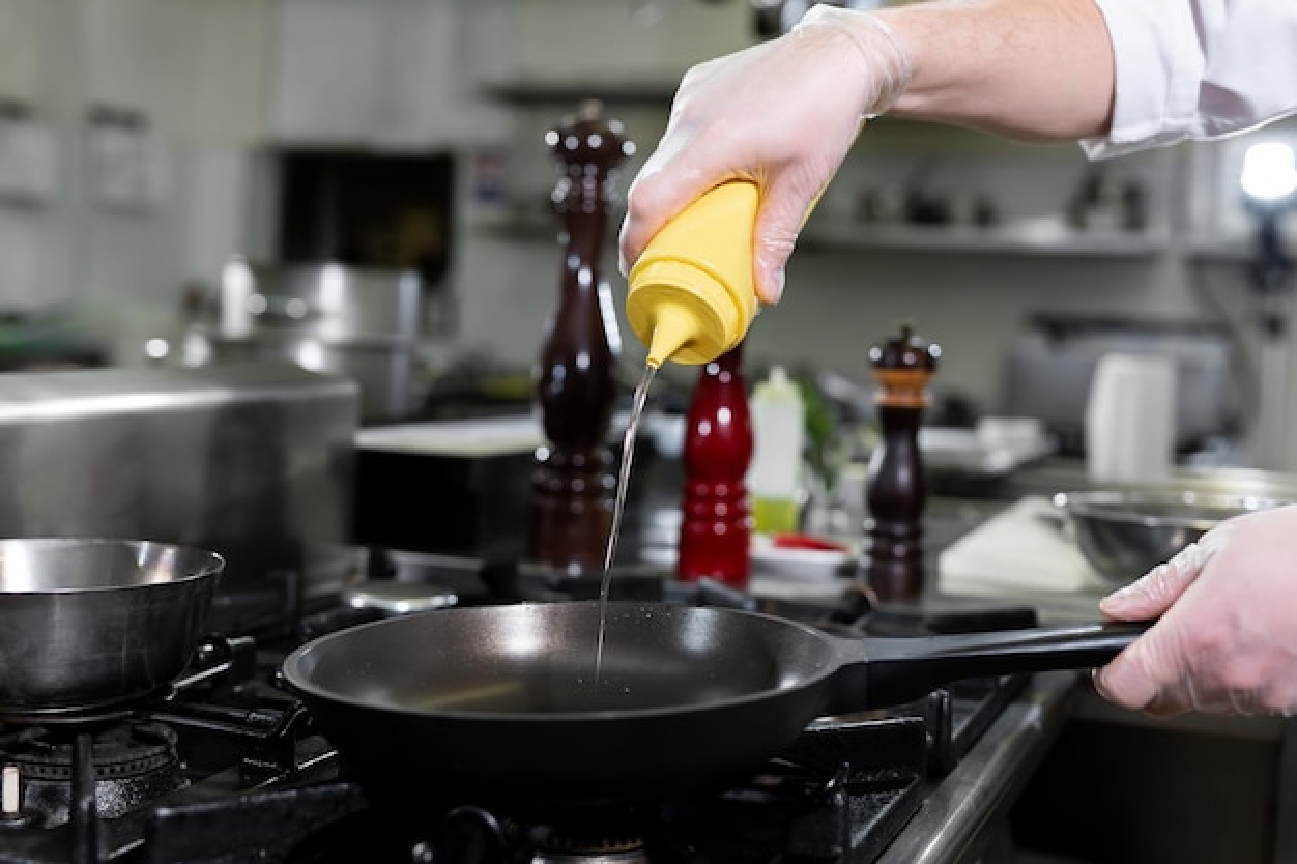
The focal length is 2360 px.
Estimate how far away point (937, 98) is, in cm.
160.7
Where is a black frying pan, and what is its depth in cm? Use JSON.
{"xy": [637, 701], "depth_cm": 141.6}
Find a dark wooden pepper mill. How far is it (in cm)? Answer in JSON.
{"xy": [579, 355], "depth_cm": 189.9}
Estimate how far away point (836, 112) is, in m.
1.469
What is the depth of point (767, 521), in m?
2.114
